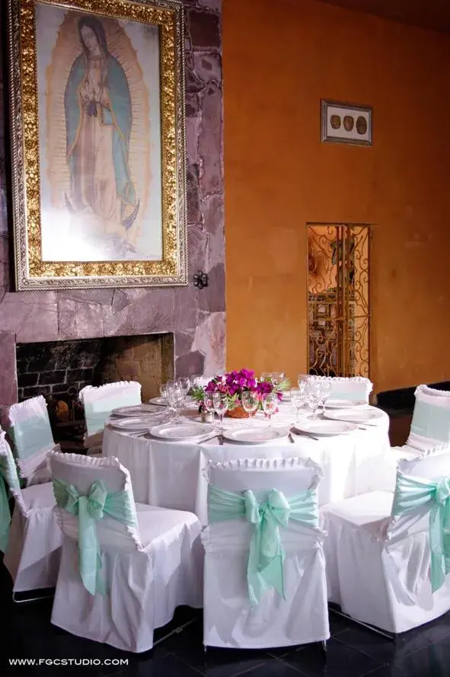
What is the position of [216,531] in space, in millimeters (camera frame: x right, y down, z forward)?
(-34, 776, 3105)

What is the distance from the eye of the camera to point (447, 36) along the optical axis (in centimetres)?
838

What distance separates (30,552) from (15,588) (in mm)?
184

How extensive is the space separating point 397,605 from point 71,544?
1.42 m

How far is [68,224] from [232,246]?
5.56 feet

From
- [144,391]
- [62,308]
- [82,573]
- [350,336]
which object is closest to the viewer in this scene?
[82,573]

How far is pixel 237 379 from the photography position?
393cm

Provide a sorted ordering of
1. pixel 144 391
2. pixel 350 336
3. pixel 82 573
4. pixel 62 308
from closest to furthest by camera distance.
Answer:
pixel 82 573 → pixel 62 308 → pixel 144 391 → pixel 350 336

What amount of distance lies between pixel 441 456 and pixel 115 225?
3380 millimetres

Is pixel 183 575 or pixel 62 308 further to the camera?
pixel 62 308

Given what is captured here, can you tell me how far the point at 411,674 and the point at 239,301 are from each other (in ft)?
14.0

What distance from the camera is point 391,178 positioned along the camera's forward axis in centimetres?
801

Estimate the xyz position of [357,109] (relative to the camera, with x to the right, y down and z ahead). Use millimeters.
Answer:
(1302, -2252, 7605)

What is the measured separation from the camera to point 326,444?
361 centimetres

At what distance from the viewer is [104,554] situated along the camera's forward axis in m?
3.25

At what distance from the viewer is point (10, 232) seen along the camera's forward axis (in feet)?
17.6

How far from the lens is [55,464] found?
326 cm

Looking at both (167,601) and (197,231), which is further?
(197,231)

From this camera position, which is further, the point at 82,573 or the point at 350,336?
the point at 350,336

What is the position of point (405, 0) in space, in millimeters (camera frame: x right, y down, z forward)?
(1710, -3204, 7336)

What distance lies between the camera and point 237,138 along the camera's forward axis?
677 cm

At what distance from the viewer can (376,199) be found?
7.89 m

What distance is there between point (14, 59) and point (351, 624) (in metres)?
4.18
